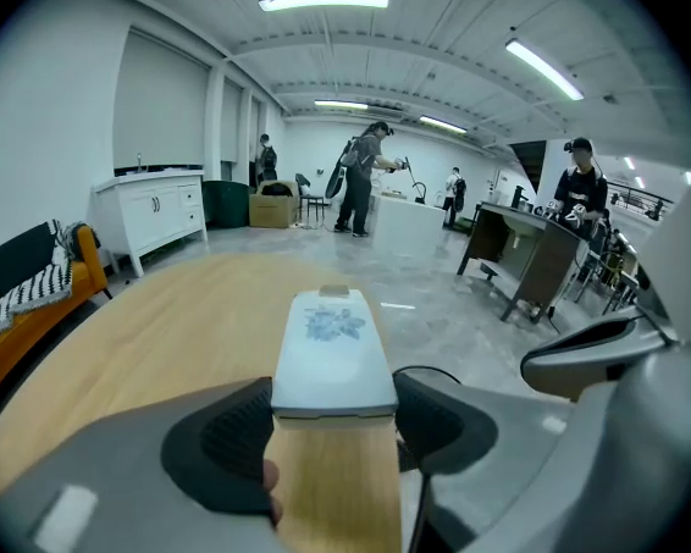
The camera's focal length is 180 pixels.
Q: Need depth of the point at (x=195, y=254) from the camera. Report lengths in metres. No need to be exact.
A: That's 1.45 metres.
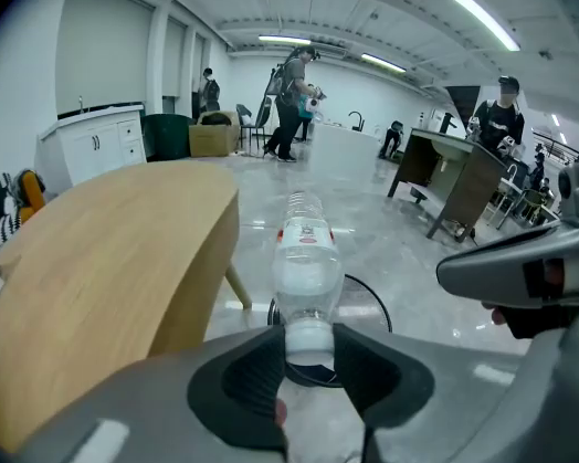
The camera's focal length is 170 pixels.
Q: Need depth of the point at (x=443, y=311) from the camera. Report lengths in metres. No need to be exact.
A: That's 0.53 metres.
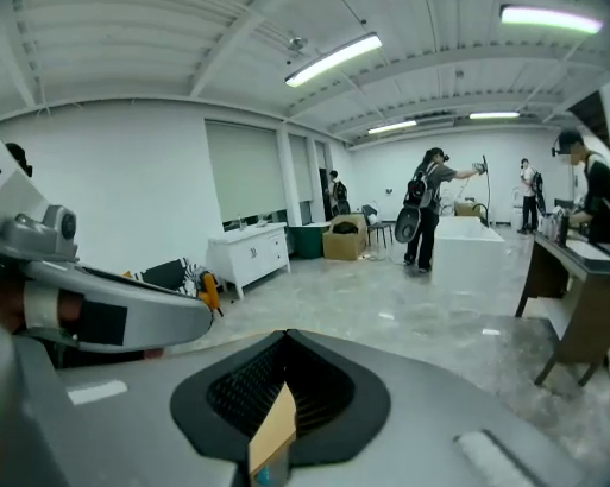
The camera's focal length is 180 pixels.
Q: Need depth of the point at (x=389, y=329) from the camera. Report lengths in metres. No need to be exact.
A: That's 1.35 metres.
